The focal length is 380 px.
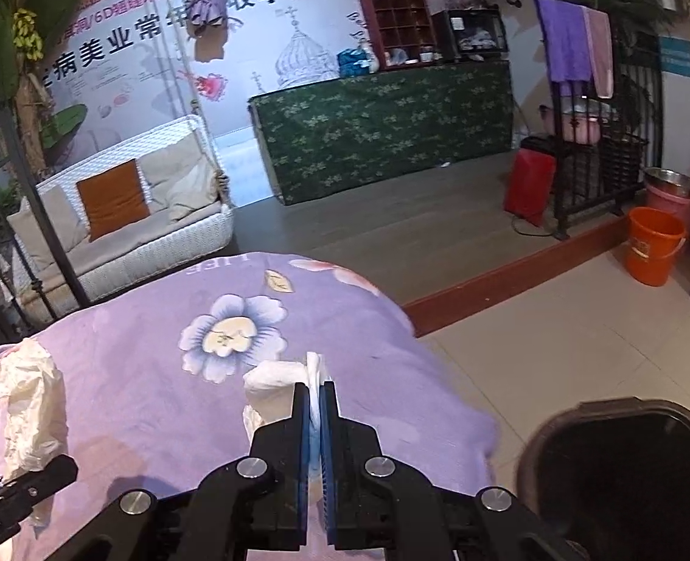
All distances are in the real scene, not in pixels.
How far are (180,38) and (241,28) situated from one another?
1.407ft

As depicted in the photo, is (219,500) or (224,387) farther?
(224,387)

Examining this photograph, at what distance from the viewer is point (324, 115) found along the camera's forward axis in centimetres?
216.8

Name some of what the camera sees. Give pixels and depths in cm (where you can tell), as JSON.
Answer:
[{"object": "orange bucket", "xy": [654, 247]}, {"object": "tissue wad", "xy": [277, 390], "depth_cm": 13.3}, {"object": "trash bin", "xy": [630, 524]}, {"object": "wrapper", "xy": [33, 408], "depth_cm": 15.0}]

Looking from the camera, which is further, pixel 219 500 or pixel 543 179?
pixel 543 179

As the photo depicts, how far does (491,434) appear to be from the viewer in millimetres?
253

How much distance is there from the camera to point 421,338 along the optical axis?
1284 mm

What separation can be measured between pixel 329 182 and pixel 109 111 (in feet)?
5.404

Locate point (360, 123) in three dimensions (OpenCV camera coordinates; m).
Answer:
(0.110, -0.993, 2.238)

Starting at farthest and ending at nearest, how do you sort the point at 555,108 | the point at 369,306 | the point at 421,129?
the point at 421,129 > the point at 555,108 > the point at 369,306

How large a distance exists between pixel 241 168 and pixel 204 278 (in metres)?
2.270

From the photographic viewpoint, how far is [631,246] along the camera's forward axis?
4.129 feet

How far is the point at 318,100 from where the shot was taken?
211.8 cm

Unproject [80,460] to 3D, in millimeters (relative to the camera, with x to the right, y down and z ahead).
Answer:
(-268, 182, 280)

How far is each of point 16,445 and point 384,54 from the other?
286.2 cm

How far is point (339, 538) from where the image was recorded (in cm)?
6.3

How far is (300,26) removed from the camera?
7.282 feet

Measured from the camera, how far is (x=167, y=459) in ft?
0.913
